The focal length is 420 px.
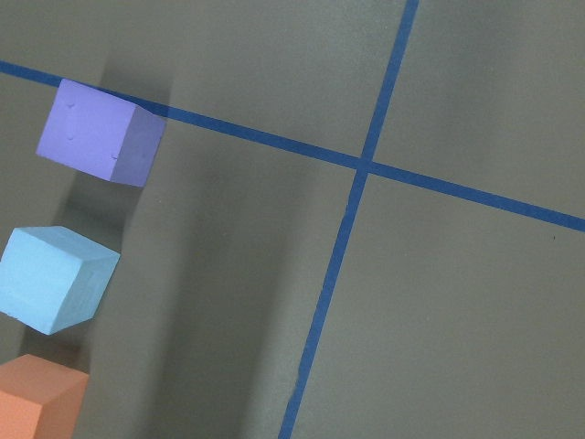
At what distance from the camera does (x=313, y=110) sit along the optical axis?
0.355 m

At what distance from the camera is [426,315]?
0.348 metres

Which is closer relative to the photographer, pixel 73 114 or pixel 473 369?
pixel 73 114

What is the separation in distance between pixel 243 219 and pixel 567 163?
0.881 feet

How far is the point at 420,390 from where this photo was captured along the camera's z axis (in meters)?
0.348

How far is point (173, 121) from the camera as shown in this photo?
1.192 ft

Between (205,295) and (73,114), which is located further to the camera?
(205,295)

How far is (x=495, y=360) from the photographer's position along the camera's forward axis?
1.128 feet

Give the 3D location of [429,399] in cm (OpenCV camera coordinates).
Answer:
(11.2, 14.9, 34.7)

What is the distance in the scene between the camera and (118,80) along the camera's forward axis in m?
0.367

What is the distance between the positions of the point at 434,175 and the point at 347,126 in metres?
0.082

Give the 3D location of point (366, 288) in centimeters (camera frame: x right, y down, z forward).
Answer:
(6.1, 5.9, 35.1)

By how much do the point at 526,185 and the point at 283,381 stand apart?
0.257 meters

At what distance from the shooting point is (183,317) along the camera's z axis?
0.362 m

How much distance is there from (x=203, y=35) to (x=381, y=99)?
0.162 m

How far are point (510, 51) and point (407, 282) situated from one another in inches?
8.15

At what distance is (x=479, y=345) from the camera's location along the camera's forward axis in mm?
345

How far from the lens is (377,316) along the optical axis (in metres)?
0.351

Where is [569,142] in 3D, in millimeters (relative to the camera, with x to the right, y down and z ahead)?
(224, -61, 341)

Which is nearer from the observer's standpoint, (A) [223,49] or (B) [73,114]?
(B) [73,114]

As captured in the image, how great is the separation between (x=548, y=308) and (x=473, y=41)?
22.7 cm
